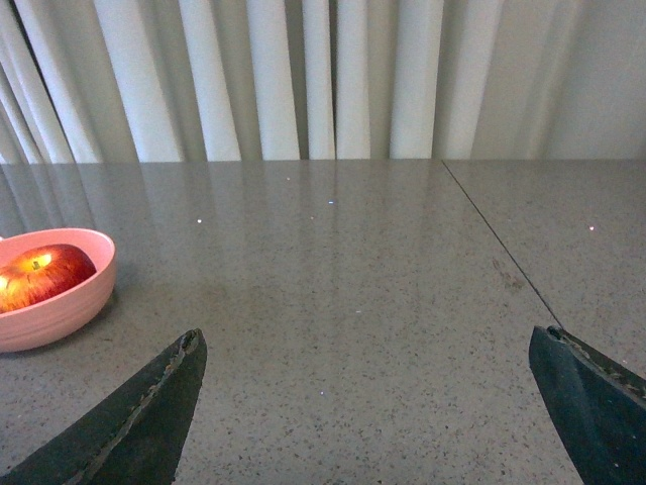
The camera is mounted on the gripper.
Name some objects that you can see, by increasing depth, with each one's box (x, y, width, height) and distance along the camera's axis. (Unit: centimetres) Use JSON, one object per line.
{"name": "pink bowl", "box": [0, 228, 116, 124], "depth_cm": 28.7}
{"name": "red apple", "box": [0, 244, 96, 69], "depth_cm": 31.2}
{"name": "white vertical blind", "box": [0, 0, 646, 164], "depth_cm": 68.4}

